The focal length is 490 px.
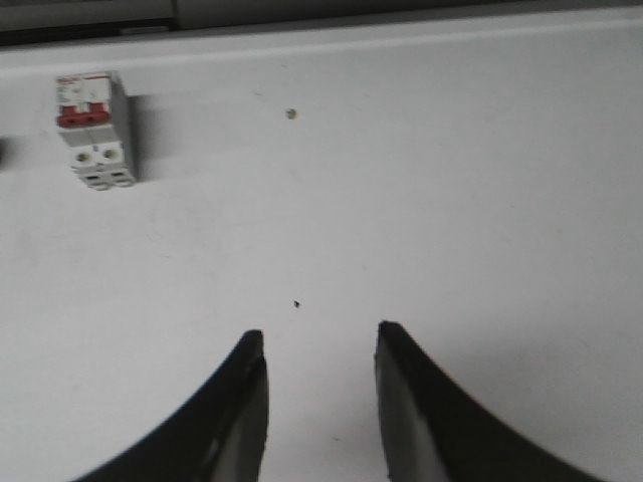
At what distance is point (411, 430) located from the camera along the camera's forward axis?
0.082 metres

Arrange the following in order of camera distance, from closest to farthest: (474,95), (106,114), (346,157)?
(106,114), (346,157), (474,95)

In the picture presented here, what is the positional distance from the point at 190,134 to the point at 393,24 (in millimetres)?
217

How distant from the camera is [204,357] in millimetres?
357

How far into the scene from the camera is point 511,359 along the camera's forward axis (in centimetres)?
38.0

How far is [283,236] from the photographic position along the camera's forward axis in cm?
39.1

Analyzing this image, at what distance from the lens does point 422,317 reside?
383 mm

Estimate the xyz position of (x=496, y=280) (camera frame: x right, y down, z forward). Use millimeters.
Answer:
(143, 41, 399)

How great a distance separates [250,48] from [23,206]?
0.226 m

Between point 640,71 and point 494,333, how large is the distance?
0.309 m

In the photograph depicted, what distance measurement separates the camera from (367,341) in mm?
372

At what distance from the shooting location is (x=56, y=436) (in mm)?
331

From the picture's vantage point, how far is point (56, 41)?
1.388ft

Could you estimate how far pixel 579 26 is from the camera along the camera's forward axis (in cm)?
49.2

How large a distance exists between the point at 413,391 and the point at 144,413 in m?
0.308

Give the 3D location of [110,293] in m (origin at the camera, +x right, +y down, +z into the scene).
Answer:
(-0.152, 0.047, 0.363)

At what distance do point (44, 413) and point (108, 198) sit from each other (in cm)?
15.7

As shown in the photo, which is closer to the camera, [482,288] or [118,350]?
[118,350]

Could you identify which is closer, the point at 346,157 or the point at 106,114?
the point at 106,114

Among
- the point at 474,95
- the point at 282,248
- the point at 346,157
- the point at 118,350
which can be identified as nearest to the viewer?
the point at 118,350

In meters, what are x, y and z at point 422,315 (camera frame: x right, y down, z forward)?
(0.081, 0.067, 0.383)

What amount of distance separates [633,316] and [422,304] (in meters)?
0.173

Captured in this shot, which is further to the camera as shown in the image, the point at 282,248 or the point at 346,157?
the point at 346,157
